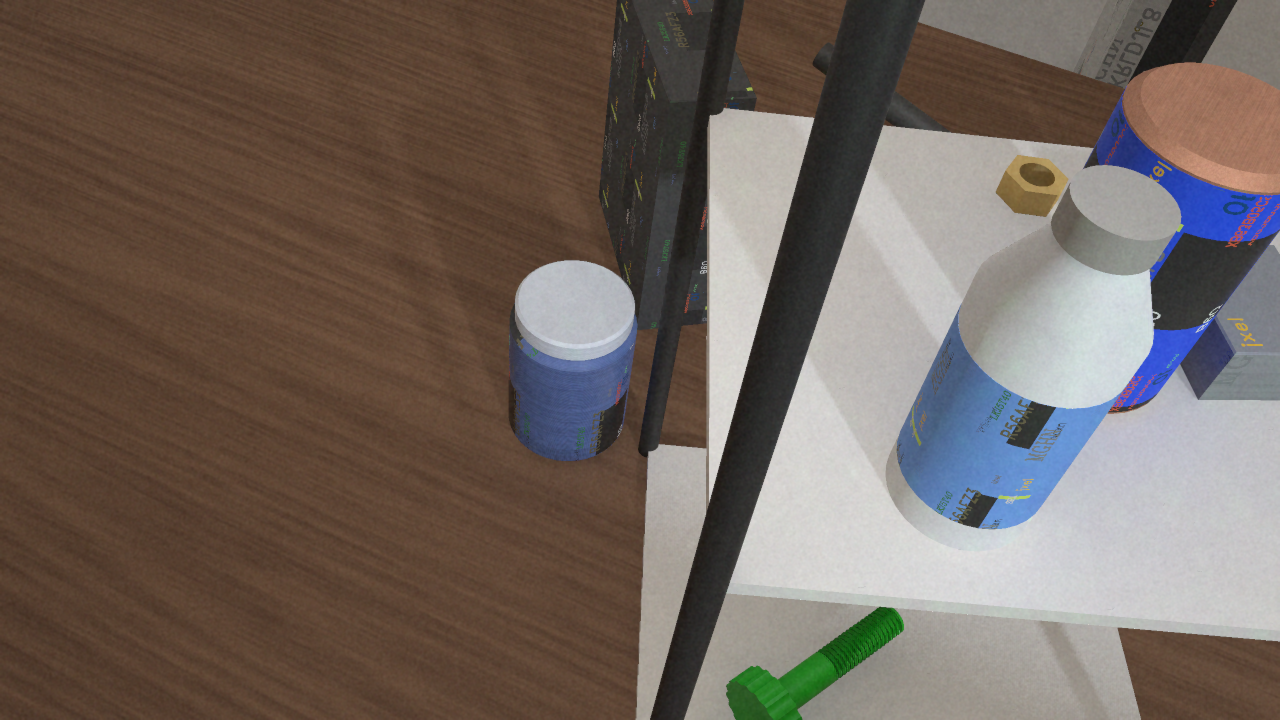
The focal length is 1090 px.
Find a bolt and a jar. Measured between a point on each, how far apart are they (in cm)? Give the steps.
Bolt: at (811, 674), depth ~ 61.4 cm
Jar: at (570, 359), depth ~ 65.6 cm
Gap across the image ~ 22.5 cm
Depth gap = 65.6 - 61.4 = 4.2 cm
Distance = sqrt(gap across the image**2 + depth gap**2) = sqrt(22.5**2 + 4.2**2) = 22.9 cm
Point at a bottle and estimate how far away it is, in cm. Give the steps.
Position in the image: (1033, 362)
Opposite edges: (961, 303), (1110, 407)
Apparent size = sqrt((1110 - 961)**2 + (407 - 303)**2) = 182 px
True size ~ 5.3 cm
Depth = focal length * true size / apparent size = 1090 * 5.3 / 182 = 31.7 cm
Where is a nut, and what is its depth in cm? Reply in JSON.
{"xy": [1031, 185], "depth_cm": 49.5}
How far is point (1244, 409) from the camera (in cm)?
43.8
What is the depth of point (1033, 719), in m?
0.646
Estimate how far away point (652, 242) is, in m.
0.752
